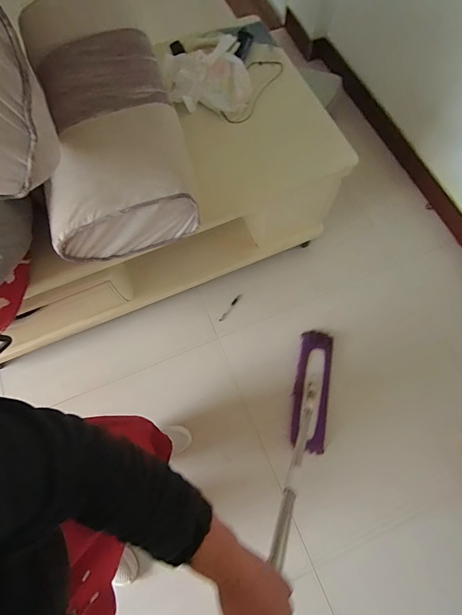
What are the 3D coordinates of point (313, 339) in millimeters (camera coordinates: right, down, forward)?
(319, 122, 1248)

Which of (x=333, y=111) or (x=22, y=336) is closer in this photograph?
(x=22, y=336)

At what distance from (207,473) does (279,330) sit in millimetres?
582

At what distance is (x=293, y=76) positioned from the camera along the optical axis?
1025 mm

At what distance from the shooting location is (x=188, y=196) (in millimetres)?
695

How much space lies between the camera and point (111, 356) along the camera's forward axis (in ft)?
3.917

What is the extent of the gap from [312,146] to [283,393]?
0.843 metres

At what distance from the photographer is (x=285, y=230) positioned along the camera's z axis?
3.890 ft

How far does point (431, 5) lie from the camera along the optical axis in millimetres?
1652

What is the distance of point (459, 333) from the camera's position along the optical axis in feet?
4.735

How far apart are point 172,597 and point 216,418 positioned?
21.82 inches

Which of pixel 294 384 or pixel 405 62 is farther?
pixel 405 62

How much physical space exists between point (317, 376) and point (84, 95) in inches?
41.76

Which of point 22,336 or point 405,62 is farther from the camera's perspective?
point 405,62

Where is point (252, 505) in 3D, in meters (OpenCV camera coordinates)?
(0.070, 0.635, 1.038)

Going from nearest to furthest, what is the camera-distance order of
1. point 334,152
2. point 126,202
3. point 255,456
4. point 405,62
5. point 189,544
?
point 189,544
point 126,202
point 334,152
point 255,456
point 405,62

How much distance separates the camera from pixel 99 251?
0.767 meters

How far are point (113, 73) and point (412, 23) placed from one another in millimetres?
1832

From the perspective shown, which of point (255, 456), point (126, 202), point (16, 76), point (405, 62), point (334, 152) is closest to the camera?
point (16, 76)

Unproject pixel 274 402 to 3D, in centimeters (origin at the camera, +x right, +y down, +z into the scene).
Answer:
(16.2, 35.2, 119.6)

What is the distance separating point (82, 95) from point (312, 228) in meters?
0.823

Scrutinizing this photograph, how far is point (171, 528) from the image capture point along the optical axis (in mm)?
314

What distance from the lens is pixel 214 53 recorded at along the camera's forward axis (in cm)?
98.7
